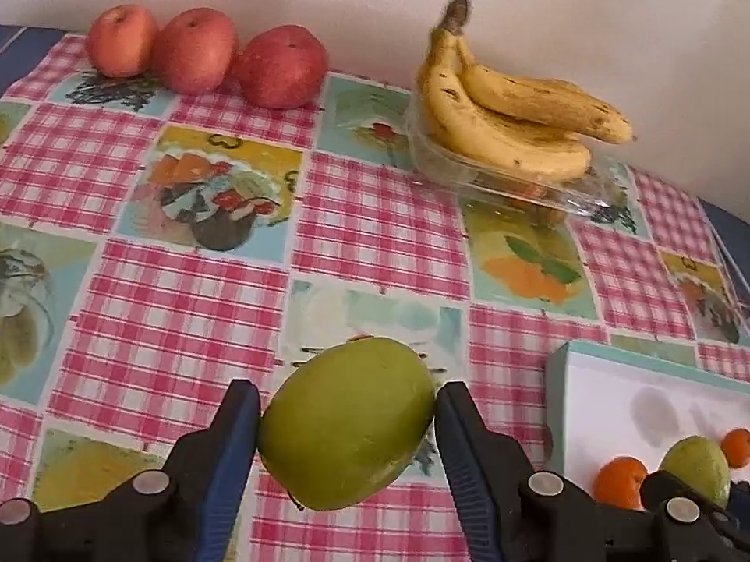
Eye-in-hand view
Query: What's the actual width across the green pear? Answer in m. Round it.
Result: 0.05 meters.
Query: How far back from the lens is the green pear? Answer in m. Round it.
Result: 0.11 meters.
